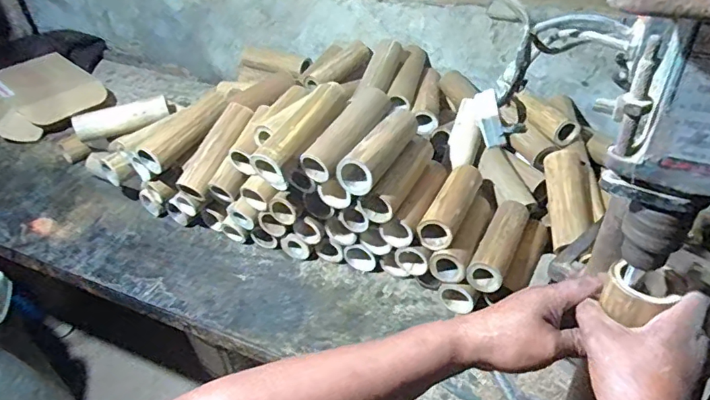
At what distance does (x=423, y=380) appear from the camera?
419mm

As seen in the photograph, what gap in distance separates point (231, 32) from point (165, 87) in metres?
0.300

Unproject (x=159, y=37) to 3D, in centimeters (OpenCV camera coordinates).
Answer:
(-55.4, -45.9, 140.4)

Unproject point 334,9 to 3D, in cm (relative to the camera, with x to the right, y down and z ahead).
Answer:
(-4.9, -44.6, 116.1)

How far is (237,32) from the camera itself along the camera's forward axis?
4.155 feet

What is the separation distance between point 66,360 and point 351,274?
3.399ft

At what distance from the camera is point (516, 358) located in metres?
0.414

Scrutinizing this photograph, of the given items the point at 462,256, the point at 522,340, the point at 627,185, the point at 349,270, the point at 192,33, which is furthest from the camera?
the point at 192,33

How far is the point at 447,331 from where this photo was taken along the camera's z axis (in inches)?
16.94

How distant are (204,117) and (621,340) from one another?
73.4 cm

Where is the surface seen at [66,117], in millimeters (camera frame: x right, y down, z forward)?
(-670, -191, 1151)

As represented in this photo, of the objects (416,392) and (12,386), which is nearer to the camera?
(416,392)

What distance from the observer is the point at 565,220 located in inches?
30.87

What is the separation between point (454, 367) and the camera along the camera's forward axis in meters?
0.426

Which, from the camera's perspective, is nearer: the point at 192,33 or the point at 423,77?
the point at 423,77

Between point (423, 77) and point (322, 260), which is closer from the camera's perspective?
point (322, 260)

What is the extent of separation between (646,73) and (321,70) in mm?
811

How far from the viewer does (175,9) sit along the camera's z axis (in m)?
1.334

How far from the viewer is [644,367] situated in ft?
1.157

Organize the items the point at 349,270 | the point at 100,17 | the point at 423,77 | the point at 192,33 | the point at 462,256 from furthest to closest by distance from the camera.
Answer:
the point at 100,17
the point at 192,33
the point at 423,77
the point at 349,270
the point at 462,256

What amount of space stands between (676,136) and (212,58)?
1282 mm

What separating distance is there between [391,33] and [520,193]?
0.472 meters

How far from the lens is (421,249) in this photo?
753 millimetres
